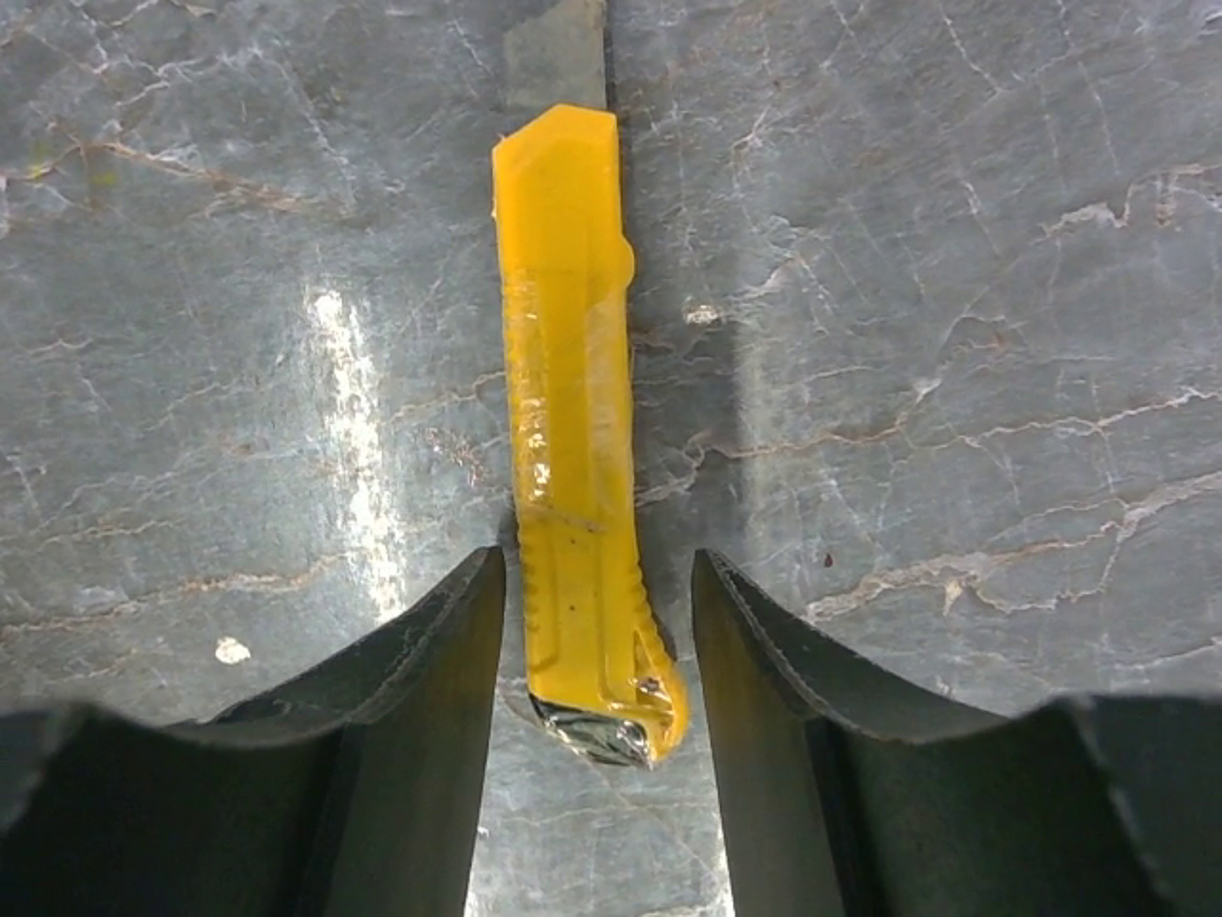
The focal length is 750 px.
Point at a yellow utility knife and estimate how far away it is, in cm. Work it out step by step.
Pixel: (575, 423)
Endpoints: (539, 117), (615, 762)
Apparent size = √((615 − 539)² + (762 − 117)²) = 649 px
True size ≈ 12.5 cm
Distance = focal length × true size / apparent size = 750 × 12.5 / 649 = 14.4 cm
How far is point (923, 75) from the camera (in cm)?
13.5
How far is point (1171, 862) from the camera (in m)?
0.03
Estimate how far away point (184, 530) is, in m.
0.16
